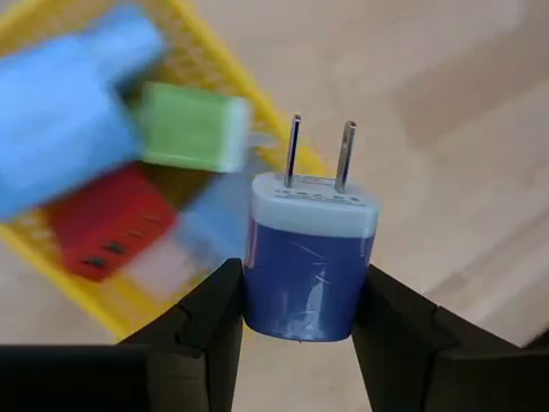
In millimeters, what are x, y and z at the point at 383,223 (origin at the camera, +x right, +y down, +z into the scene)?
(75, 12, 260)

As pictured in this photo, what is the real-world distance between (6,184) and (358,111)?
0.202 meters

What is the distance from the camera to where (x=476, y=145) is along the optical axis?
28.4 cm

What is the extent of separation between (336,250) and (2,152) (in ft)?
0.378

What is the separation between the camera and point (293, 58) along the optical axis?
231 mm

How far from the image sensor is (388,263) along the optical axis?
0.264m

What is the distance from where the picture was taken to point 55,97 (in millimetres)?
123

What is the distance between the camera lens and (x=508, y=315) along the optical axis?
1.009ft

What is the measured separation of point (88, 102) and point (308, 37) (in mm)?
153

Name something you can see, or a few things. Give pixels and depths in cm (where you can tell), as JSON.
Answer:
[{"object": "tray", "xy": [101, 300], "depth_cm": 16.1}, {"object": "blue wall charger", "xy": [303, 269], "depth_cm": 8.0}, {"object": "prongs", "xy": [345, 157]}]

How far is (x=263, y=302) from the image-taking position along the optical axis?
0.276 ft

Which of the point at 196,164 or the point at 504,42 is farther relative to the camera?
the point at 504,42

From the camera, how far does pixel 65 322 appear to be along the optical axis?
19.5 cm

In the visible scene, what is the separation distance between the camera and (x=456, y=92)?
274 millimetres

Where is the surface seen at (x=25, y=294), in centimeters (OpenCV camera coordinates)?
(-13.2, 4.7, 18.8)

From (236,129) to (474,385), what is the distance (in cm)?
11.9

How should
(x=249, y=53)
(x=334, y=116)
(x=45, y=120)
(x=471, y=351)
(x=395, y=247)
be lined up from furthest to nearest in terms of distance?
(x=395, y=247), (x=334, y=116), (x=249, y=53), (x=45, y=120), (x=471, y=351)

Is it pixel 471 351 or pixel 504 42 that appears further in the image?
pixel 504 42
